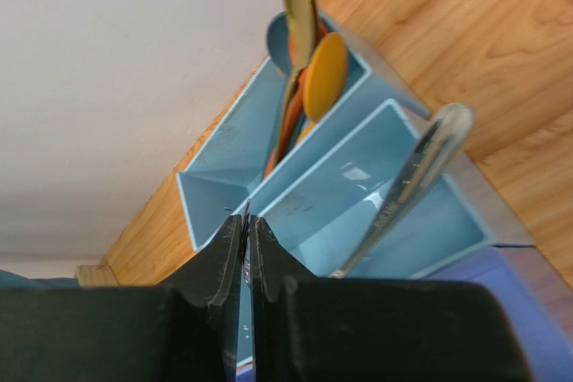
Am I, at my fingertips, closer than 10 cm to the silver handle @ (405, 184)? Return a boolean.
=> true
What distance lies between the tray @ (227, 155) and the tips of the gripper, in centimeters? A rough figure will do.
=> approx. 15 cm
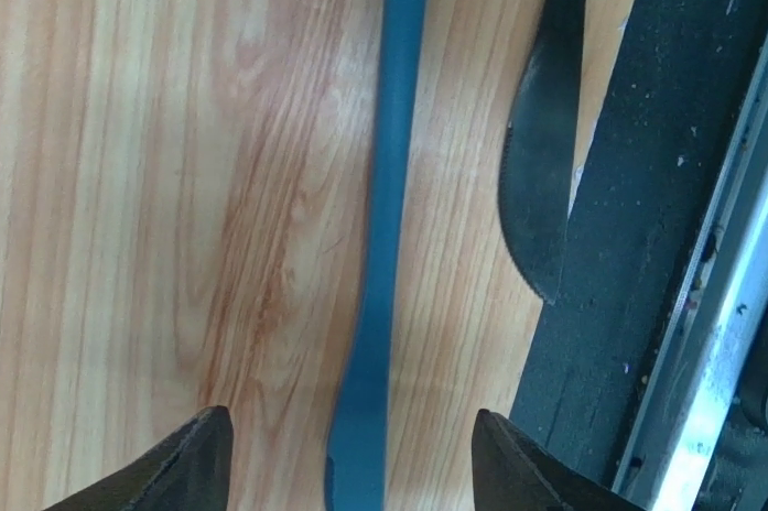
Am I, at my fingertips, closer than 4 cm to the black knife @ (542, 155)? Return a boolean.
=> false
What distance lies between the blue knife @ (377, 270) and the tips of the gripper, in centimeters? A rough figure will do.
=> approx. 4 cm
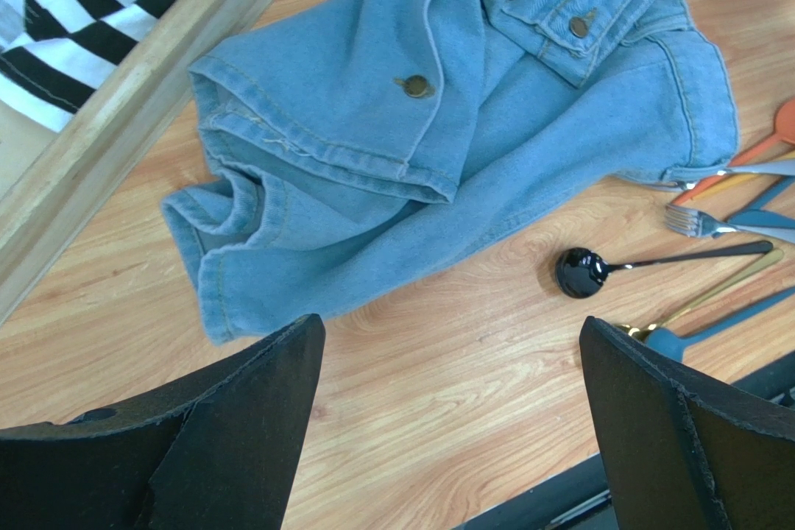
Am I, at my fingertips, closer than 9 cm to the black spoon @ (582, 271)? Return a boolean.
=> false
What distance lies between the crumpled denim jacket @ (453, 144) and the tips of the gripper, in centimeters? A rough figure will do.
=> approx. 20 cm
